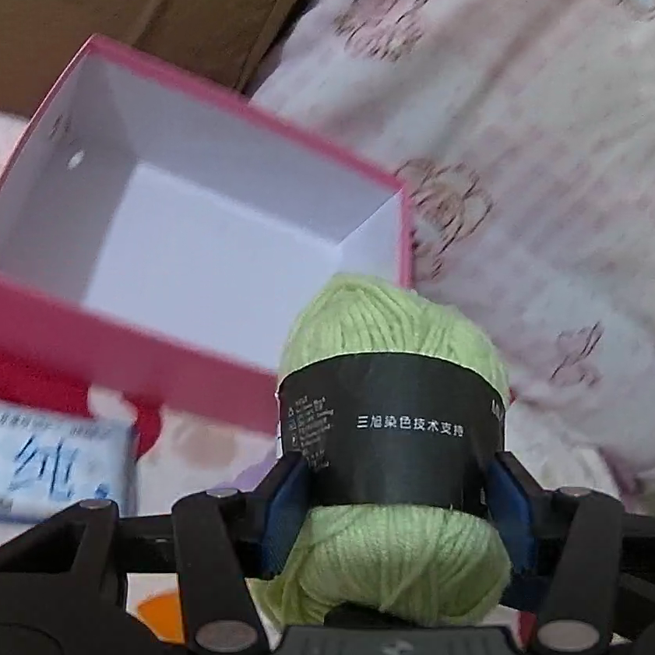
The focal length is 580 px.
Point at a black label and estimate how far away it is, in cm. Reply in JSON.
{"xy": [385, 429], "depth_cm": 13.1}
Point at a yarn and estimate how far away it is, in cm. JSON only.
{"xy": [419, 563], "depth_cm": 12.0}
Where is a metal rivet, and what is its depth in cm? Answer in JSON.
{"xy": [220, 636], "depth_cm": 6.2}
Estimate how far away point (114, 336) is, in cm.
28.3
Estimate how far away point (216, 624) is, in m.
0.063
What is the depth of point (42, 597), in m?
0.061
